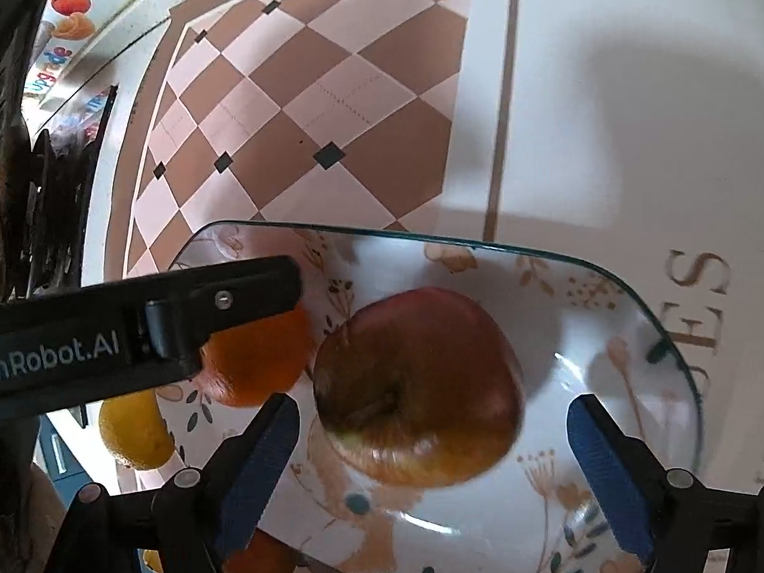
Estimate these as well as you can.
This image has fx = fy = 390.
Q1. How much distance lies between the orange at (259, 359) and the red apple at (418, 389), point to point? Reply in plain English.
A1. approx 2.9 in

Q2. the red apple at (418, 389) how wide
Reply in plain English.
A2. Close to 2.3 in.

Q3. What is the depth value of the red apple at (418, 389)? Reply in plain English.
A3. The red apple at (418, 389) sits about 3.7 in away.

